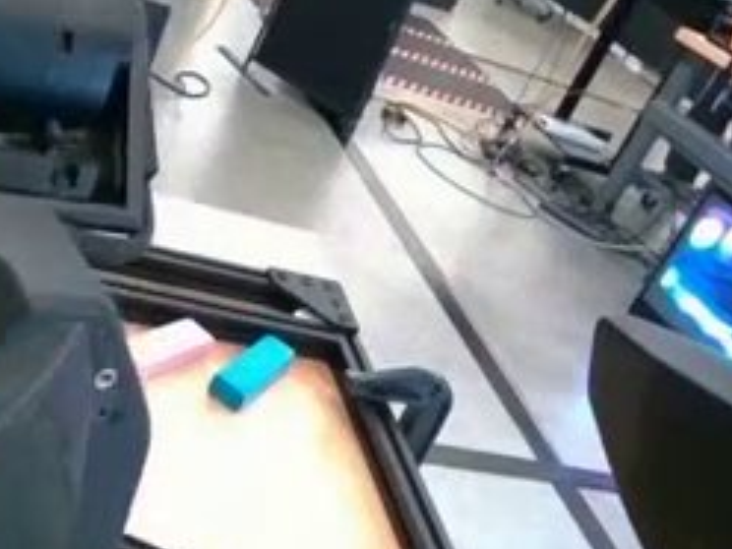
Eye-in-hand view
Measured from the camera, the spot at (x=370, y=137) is 3.82 metres away.
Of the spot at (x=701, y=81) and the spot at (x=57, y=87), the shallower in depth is the spot at (x=57, y=87).
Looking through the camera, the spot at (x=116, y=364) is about 0.20 metres away.
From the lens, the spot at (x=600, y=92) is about 4.66 metres away.
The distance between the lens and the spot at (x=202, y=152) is 3.01 metres.
